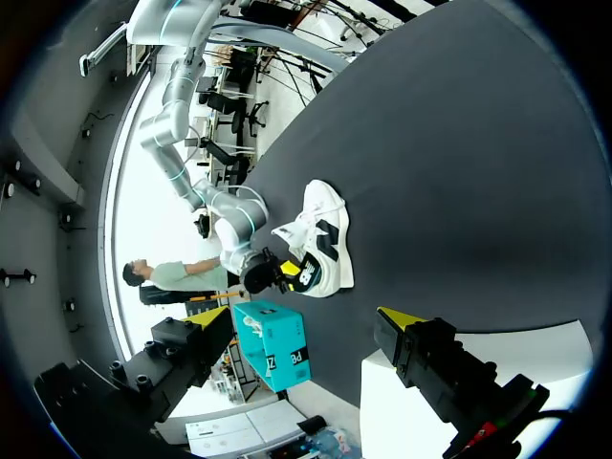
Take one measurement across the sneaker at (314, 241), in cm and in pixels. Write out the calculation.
Real size ≈ 14.7 cm
Endpoints: (291, 252), (348, 226)
Size in pixels = √((348 - 291)² + (252 - 226)²) = 63 px
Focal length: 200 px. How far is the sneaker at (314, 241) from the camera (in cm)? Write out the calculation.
Distance = focal length × real size / size in pixels = 200 × 14.7 / 63 = 46.7 cm
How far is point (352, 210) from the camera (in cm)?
46.2
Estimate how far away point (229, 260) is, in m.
0.635
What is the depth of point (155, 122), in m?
0.427
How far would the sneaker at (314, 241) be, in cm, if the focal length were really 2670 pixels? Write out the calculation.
Distance = focal length × real size / size in pixels = 2670 × 14.7 / 63 = 623.0 cm
